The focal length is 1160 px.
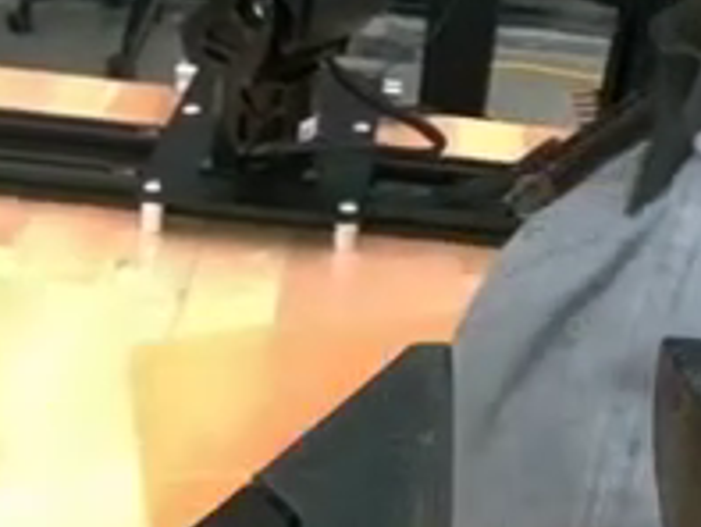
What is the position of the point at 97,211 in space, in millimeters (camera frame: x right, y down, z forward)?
(-143, -30, 678)

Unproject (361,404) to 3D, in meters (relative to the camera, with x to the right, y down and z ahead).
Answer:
(0.001, 0.011, 0.091)

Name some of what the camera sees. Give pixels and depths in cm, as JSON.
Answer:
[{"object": "hat", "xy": [578, 400], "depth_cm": 34.3}]

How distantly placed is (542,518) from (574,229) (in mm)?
88

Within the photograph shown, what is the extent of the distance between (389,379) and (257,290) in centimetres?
52.2

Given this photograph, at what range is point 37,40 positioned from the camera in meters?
3.141

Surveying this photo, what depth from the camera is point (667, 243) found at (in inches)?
13.72

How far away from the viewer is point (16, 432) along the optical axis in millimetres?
504

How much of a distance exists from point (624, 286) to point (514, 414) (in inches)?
2.02

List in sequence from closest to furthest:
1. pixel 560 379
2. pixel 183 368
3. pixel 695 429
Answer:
pixel 695 429
pixel 560 379
pixel 183 368

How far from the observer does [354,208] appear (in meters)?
0.652

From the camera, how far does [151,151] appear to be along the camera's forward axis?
0.715 m

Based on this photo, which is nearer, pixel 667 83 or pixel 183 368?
pixel 667 83

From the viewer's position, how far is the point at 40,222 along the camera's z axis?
66.0 cm

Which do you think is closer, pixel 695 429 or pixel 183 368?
pixel 695 429

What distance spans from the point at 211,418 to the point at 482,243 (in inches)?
10.04

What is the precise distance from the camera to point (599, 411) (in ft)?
1.117

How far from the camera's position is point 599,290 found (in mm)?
349
